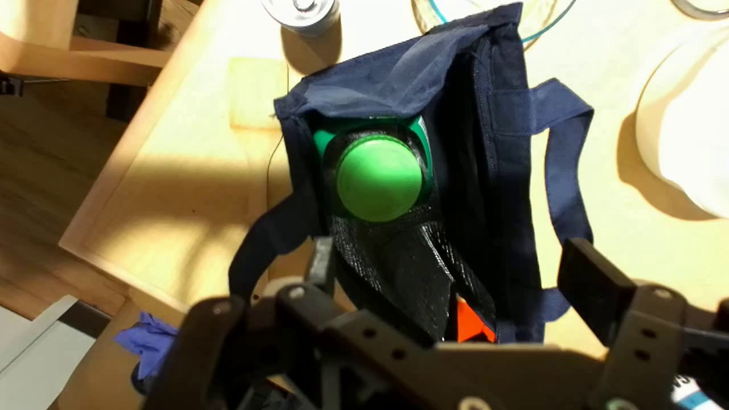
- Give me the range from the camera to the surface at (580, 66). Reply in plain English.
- Maybe 0.464 m.
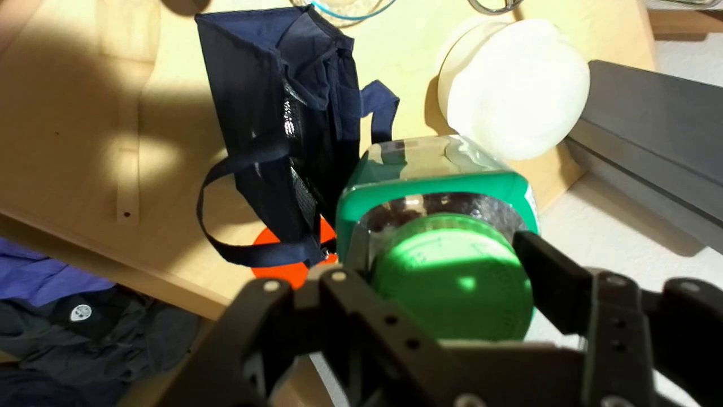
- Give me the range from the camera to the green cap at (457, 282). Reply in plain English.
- Maybe 0.137 m.
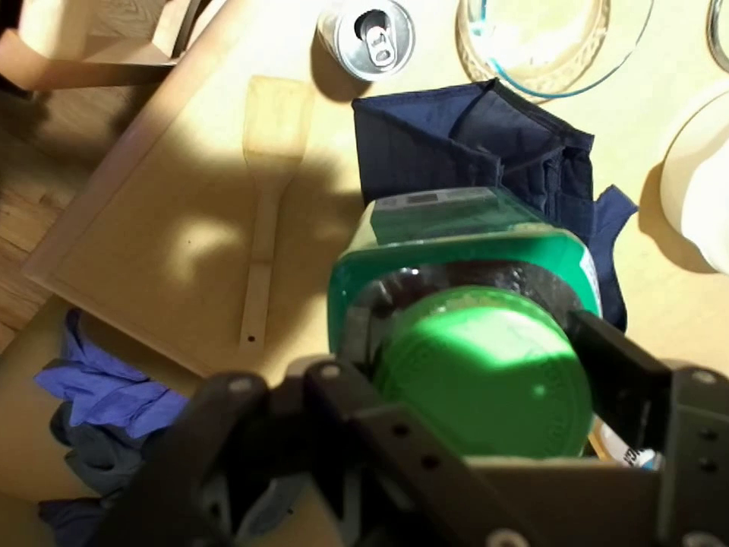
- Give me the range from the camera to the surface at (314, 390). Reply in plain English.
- Maybe 0.117 m.
